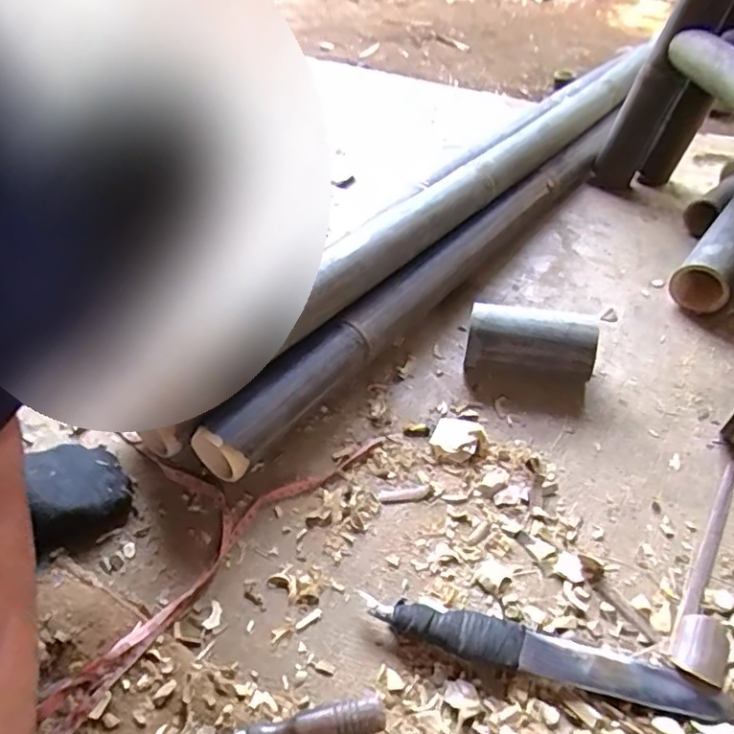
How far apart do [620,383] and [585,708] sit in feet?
1.187

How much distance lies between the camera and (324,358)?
59.8 cm

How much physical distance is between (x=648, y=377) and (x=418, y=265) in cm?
29.9

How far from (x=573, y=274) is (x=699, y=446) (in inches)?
12.42

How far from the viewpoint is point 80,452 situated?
598mm

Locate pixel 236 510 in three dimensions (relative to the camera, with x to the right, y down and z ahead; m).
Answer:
(-0.128, 0.140, 0.567)

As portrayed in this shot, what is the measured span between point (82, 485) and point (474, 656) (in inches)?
15.22

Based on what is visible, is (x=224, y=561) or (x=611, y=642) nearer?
(x=611, y=642)

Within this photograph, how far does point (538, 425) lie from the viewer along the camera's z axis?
633 millimetres

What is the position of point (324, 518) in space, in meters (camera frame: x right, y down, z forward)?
(-0.041, 0.146, 0.557)

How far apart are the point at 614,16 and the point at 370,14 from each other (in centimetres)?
89.2

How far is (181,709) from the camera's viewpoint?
0.438m

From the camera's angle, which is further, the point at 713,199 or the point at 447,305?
the point at 713,199

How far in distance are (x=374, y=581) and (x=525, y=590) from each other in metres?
0.133

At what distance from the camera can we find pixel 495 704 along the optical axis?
44.2 cm

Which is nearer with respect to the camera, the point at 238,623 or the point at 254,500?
the point at 238,623

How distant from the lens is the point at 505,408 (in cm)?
65.0

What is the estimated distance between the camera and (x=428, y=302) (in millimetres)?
731

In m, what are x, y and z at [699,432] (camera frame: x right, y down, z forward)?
(0.357, 0.070, 0.622)

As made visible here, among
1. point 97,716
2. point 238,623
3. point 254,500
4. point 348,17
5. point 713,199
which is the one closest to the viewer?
point 97,716

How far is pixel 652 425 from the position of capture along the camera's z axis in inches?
24.75

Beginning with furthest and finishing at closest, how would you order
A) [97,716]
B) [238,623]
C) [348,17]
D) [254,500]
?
[348,17], [254,500], [238,623], [97,716]

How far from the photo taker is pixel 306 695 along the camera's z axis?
45.1 cm
